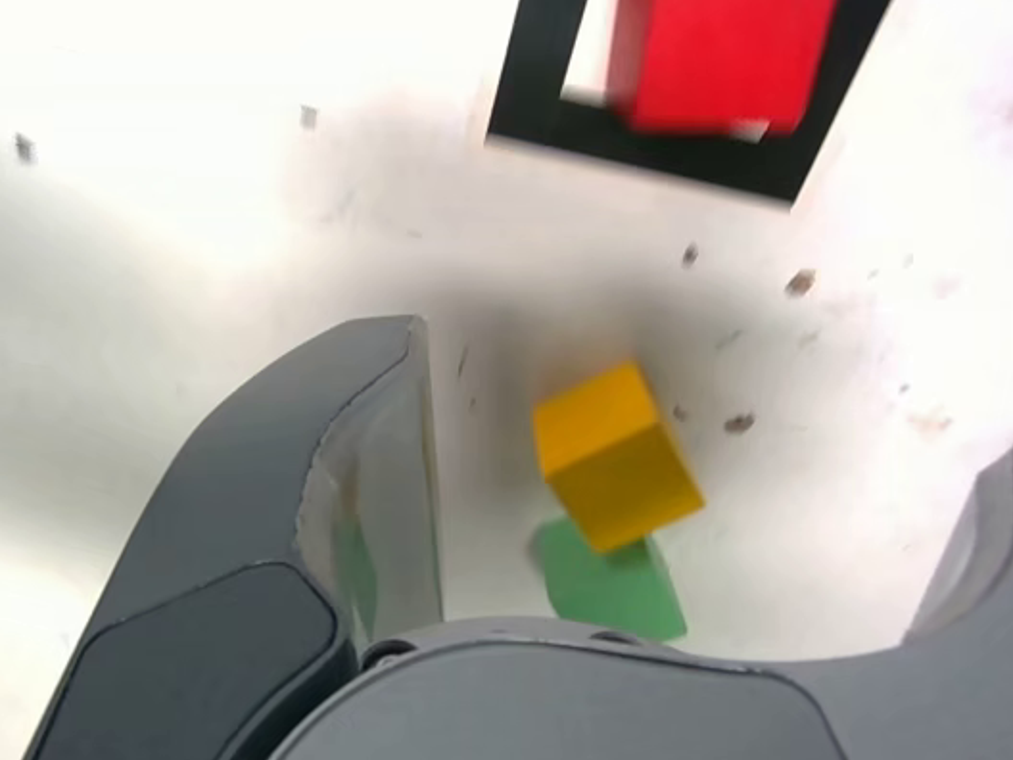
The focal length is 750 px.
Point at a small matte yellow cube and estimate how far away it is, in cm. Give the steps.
Location: (607, 450)
Edge pixels: (573, 388), (645, 532)
Apparent size = √((645 − 573)² + (532 − 388)²) = 161 px
True size ≈ 5.4 cm
Distance = focal length × true size ÷ apparent size = 750 × 5.4 ÷ 161 = 25.2 cm
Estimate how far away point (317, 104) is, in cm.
21.9
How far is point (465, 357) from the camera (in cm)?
26.1
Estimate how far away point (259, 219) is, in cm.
23.8
